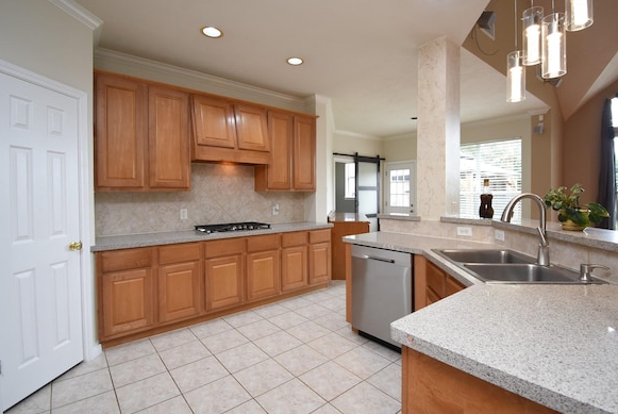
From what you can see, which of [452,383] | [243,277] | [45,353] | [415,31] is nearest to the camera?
[452,383]

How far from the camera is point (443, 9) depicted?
2188mm

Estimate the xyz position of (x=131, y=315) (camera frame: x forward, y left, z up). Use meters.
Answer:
(2.67, 1.54, -0.94)

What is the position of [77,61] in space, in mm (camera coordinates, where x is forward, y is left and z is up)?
(2295, 1761, 1114)

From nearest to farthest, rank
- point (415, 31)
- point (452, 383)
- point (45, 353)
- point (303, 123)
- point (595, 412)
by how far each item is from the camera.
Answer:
1. point (595, 412)
2. point (452, 383)
3. point (45, 353)
4. point (415, 31)
5. point (303, 123)

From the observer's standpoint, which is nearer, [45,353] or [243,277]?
[45,353]

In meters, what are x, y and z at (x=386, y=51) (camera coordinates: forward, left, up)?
(2.87, -0.77, 1.54)

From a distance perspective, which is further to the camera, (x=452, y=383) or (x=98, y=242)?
(x=98, y=242)

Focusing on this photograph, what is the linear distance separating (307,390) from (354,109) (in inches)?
160

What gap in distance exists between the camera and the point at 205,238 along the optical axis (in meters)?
3.02

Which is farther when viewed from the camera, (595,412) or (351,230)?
(351,230)

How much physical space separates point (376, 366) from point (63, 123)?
2.93 m

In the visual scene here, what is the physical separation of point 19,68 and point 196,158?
57.6 inches

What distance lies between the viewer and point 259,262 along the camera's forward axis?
344 cm

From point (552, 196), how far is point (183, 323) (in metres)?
3.25

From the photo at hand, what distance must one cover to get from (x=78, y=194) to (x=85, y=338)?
1132 millimetres

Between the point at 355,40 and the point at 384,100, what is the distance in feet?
6.02

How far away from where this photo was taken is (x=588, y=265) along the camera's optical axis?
4.40 feet

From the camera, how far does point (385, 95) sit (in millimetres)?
4143

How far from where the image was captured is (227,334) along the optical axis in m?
2.87

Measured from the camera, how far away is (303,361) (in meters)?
2.38

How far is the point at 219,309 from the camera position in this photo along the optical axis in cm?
317

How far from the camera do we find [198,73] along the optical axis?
345cm
